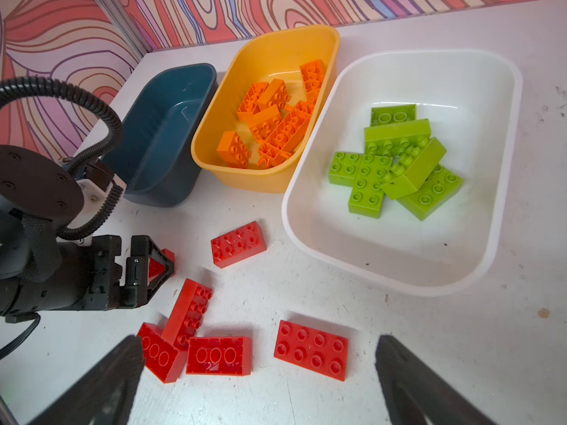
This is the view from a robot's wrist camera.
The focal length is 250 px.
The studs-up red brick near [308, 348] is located 158 mm from the end effector's fingertips.
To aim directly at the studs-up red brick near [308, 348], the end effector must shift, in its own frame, down.
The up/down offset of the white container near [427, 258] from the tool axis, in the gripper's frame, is 62 mm down.
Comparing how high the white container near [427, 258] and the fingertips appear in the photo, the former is higher.
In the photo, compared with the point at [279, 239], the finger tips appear lower.
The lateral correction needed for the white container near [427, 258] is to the right.
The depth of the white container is 239 mm.
